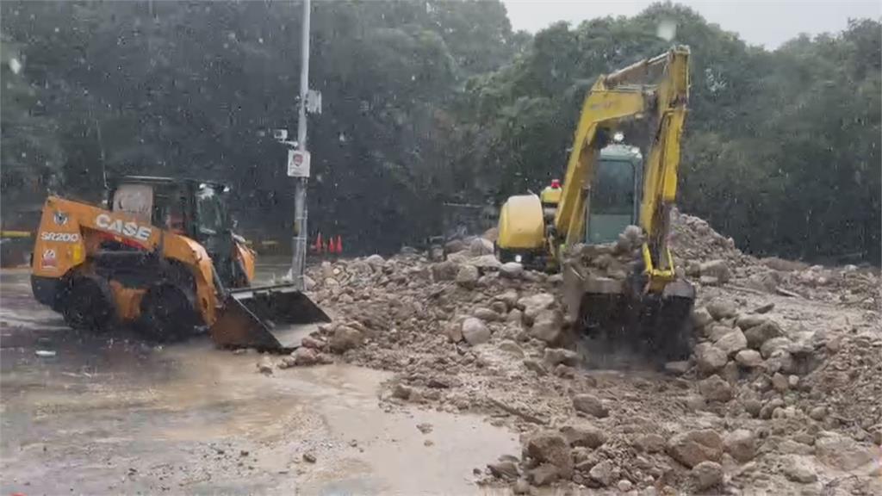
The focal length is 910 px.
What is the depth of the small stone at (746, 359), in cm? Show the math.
Edge pixels: (734, 359), (762, 359)
Real span ≈ 28.7 cm
Span in the image = 762 − 734 = 28 px
Depth = focal length × real span ÷ span in the image = 910 × 28.7 ÷ 28 = 932.8 cm
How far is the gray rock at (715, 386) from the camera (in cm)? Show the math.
Edge pixels: (698, 388), (732, 388)
Real span ≈ 31.5 cm
Span in the image = 732 − 698 = 34 px
Depth = focal length × real span ÷ span in the image = 910 × 31.5 ÷ 34 = 843.1 cm
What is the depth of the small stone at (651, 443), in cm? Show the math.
Edge pixels: (634, 443), (664, 443)
Real span ≈ 20.9 cm
Span in the image = 664 − 634 = 30 px
Depth = focal length × real span ÷ span in the image = 910 × 20.9 ÷ 30 = 634.0 cm
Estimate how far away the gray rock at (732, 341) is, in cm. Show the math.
Edge pixels: (716, 346), (742, 330)
Real span ≈ 31.1 cm
Span in the image = √((742 − 716)² + (346 − 330)²) = 31 px
Depth = focal length × real span ÷ span in the image = 910 × 31.1 ÷ 31 = 912.9 cm
